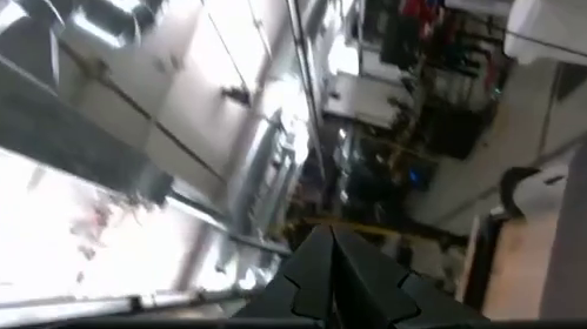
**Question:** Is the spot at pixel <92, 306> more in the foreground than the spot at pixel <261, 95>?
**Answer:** Yes.

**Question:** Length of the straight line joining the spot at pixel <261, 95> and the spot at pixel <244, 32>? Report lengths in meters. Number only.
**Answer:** 0.84

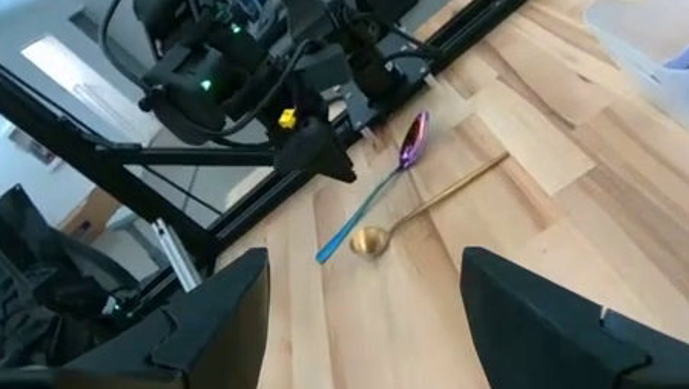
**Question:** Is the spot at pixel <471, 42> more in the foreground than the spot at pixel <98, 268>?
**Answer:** Yes.

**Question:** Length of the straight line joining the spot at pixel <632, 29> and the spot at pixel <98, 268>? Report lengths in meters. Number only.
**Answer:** 1.67

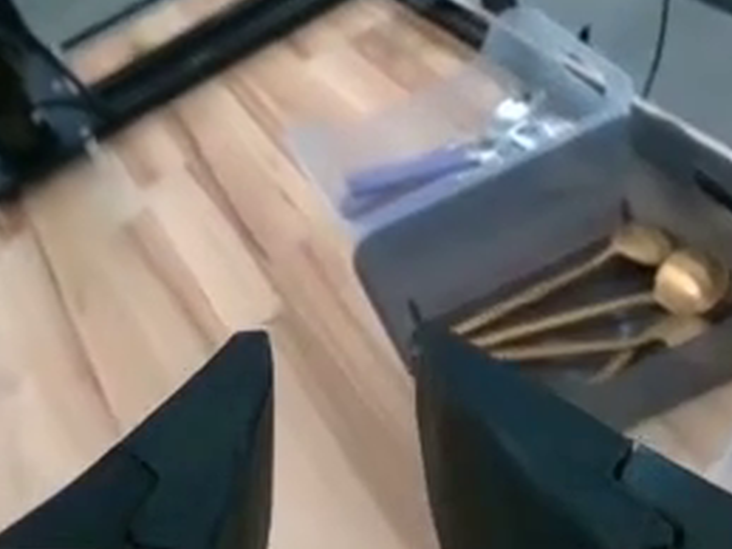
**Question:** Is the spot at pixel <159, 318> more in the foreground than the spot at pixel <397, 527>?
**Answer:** No.

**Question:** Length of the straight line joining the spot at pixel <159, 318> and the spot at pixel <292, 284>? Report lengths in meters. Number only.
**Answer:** 0.10

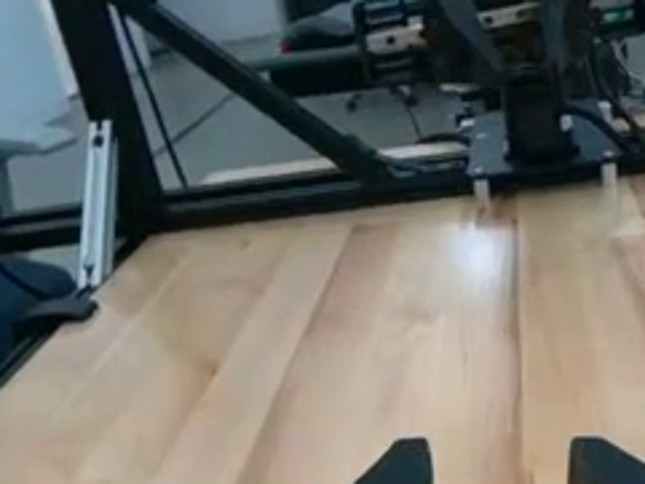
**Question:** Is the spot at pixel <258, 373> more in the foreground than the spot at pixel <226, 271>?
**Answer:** Yes.

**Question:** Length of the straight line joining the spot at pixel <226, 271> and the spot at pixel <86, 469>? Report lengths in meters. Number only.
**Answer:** 0.26

